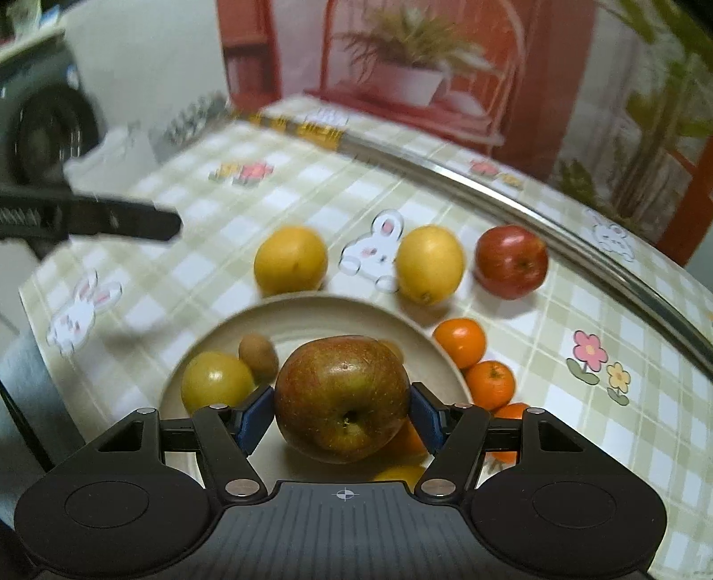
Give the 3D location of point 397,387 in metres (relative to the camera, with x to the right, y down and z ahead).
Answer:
(0.021, 0.030, 0.129)

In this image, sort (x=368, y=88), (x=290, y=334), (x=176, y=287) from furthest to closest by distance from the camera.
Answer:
1. (x=368, y=88)
2. (x=176, y=287)
3. (x=290, y=334)

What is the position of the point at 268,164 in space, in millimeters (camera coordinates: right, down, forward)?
(-96, -186, 383)

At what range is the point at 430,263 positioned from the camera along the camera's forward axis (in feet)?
0.751

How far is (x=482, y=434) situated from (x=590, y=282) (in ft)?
1.014

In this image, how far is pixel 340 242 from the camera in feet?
0.993

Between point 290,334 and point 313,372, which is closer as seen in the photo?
point 313,372

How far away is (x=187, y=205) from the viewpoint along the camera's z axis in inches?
13.38

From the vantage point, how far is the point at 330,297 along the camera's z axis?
0.232m

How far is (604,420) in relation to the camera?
7.89 inches

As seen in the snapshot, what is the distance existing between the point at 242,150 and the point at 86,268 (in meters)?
0.260

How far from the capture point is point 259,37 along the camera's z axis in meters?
0.580

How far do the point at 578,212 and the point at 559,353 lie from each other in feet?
0.827

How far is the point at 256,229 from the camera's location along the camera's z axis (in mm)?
312

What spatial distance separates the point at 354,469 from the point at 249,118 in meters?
0.518

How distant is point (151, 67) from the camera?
34.00 inches

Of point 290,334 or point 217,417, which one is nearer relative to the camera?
point 217,417

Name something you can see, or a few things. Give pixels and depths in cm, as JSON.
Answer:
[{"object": "kiwi", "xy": [259, 357], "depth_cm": 20.2}, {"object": "beige plate", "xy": [308, 312], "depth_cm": 23.4}, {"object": "red-green apple", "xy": [341, 397], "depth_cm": 12.1}, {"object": "red apple", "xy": [511, 261], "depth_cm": 23.3}, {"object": "yellow fruit", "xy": [216, 382], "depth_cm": 17.2}]
